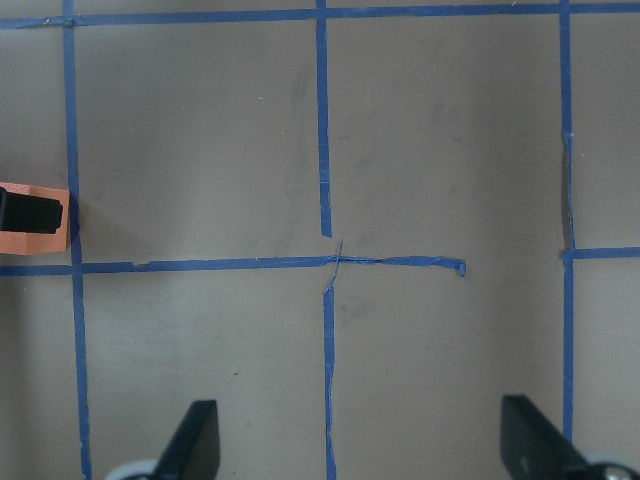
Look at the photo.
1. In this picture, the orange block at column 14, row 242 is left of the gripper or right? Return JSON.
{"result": "left"}
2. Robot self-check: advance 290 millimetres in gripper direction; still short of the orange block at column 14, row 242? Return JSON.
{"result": false}
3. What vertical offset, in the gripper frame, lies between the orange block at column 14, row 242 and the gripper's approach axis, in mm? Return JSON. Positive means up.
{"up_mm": 34}
